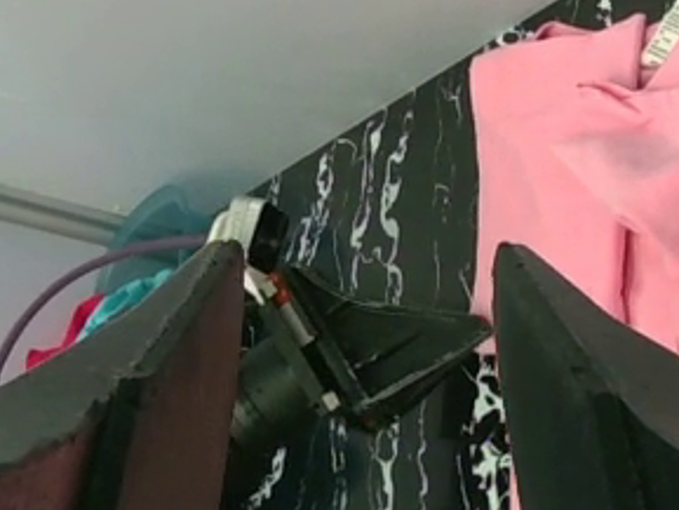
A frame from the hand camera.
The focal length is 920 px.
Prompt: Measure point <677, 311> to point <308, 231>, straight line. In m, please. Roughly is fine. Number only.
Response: 0.42

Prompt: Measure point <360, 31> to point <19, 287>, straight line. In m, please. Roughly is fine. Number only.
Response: 0.52

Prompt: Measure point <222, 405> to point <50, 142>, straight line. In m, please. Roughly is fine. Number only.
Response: 0.74

